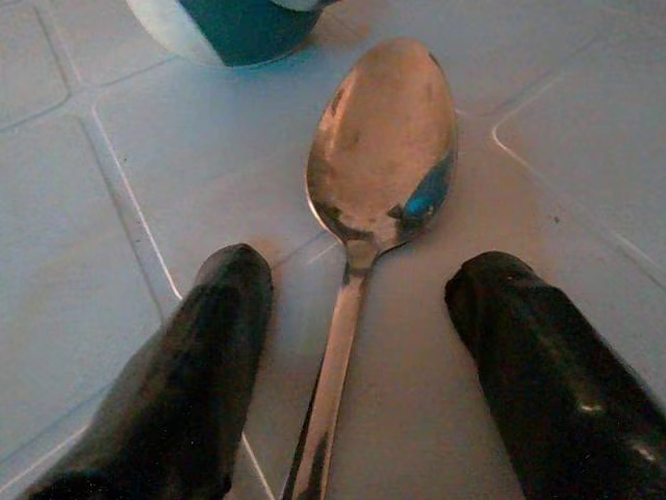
Question: Please estimate how far the point at (334, 286) lies from the metal spoon at (381, 146).
Answer: 41 mm.

Question: Please determine how far apart the point at (347, 233) and the point at (377, 218) are.
Answer: 9 mm.

Question: Range to the metal spoon at (381, 146)?
Answer: 115 mm.

Question: What's the distance from my viewpoint to the point at (285, 165)?
Answer: 127 mm.

Question: Looking at this photo, is the point at (347, 233) farther from the camera than the point at (156, 106)? True or false?
Answer: False.

Question: Can you see whether the point at (508, 273) or the point at (138, 224) is farther from the camera?
Answer: The point at (138, 224).

Question: what is distance between the point at (138, 224) and the point at (285, 165)
Answer: 45 mm.

Question: what's the real distance the point at (156, 106) to the point at (508, 273)
Answer: 127 mm.

